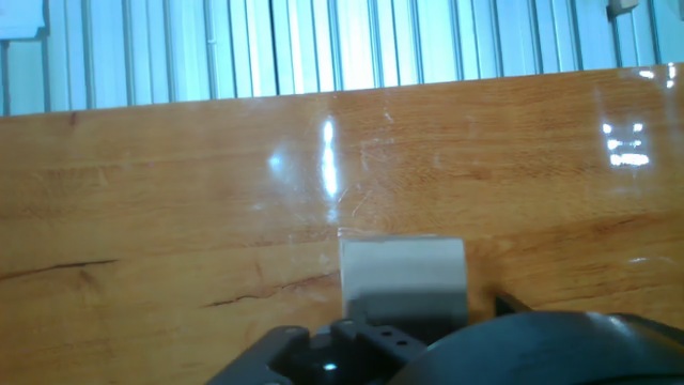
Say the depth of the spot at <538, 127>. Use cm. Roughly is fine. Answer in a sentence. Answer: Looking through the camera, the spot at <538, 127> is about 54 cm away.
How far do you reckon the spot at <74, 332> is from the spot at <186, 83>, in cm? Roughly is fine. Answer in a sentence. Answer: Between the spot at <74, 332> and the spot at <186, 83>, the distance is 29 cm.
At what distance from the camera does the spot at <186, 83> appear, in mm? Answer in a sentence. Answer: Seen from the camera, the spot at <186, 83> lies at a depth of 538 mm.
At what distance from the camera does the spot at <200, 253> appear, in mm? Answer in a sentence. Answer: The spot at <200, 253> sits 523 mm from the camera.
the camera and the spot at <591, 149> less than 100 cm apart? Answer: yes
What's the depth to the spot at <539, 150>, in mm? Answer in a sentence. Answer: From the viewpoint of this photo, the spot at <539, 150> is 536 mm away.
